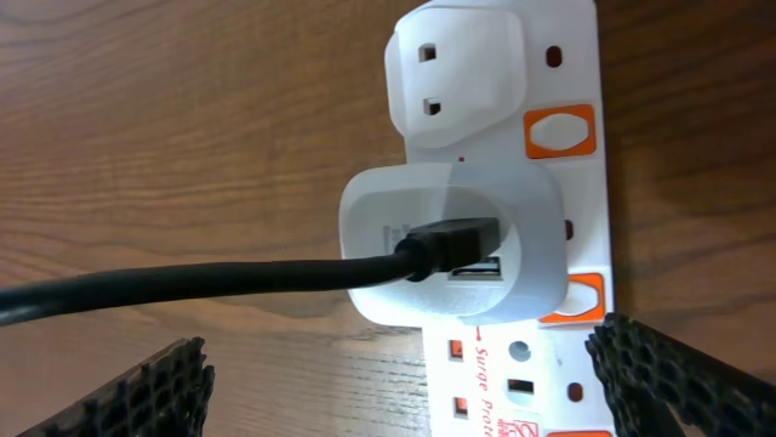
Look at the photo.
Query: tell me up or down in the wrist image to point at the white power strip at pixel 491,60
Result: up
Query: Side offset from my fingertips to the white power strip at pixel 491,60? I need it in m. Just the number. Use signs: + is right.
Result: 0.034
Query: if the hand moves 0.05 m straight ahead, does it still fall short of the white power strip at pixel 491,60
True or false?
Result: true
